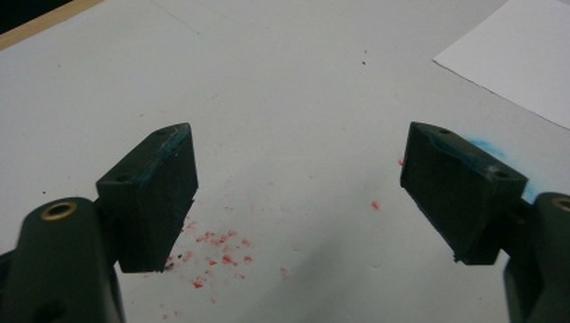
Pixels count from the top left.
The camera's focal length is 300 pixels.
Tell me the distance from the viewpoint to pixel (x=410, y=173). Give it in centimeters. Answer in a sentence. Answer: It's roughly 10.3 cm from the lens.
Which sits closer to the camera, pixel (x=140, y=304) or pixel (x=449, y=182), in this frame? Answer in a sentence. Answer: The closer one is pixel (x=449, y=182).
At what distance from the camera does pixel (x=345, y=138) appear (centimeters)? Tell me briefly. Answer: About 17.3 cm from the camera.
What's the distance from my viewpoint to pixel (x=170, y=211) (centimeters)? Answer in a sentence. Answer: I'd say 8.6 cm.
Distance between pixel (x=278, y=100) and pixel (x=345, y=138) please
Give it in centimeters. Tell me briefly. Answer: Best guess: 5.4 cm.
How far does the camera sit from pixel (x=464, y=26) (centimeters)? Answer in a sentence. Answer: I'd estimate 21.2 cm.
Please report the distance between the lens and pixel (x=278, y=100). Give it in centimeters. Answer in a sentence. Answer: The depth is 19.8 cm.
